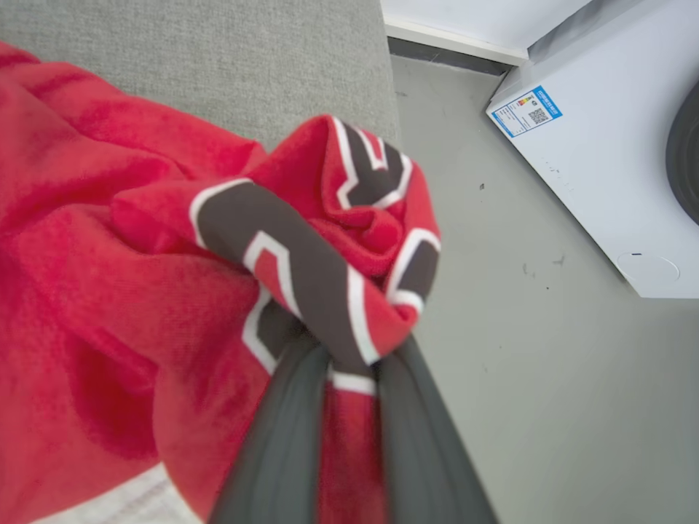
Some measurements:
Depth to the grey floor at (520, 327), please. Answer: 75.3 cm
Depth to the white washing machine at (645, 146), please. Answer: 64.3 cm
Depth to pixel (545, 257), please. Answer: 80.0 cm
